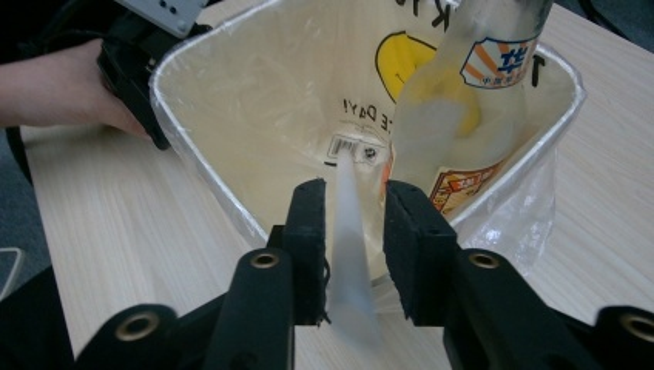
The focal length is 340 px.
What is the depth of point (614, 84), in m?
0.337
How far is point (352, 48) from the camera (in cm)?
24.5
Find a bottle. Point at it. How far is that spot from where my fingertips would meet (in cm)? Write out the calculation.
Where the fingertips would meet: at (352, 204), depth ~ 11.2 cm
Bottle: at (460, 108), depth ~ 14.3 cm
Forward = object depth - fingertip depth = 14.3 - 11.2 = 3.1 cm
Right of the fingertips ~ 4.9 cm
Down from the fingertips ~ -3.9 cm
Straight-line distance = sqrt(forward**2 + right**2 + down**2) = sqrt(3.1**2 + 4.9**2 + (-3.9)**2) = 7.0 cm
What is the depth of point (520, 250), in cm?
16.6
